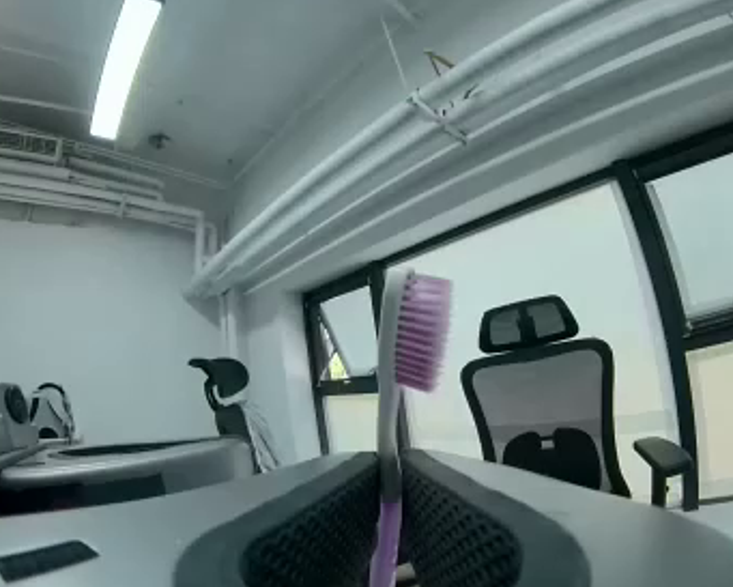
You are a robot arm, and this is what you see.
| pixel of the lilac toothbrush | 390,454 |
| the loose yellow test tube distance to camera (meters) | Not in view |
| point-to-point distance point 280,308–point 190,246 (meters) | 1.40 |
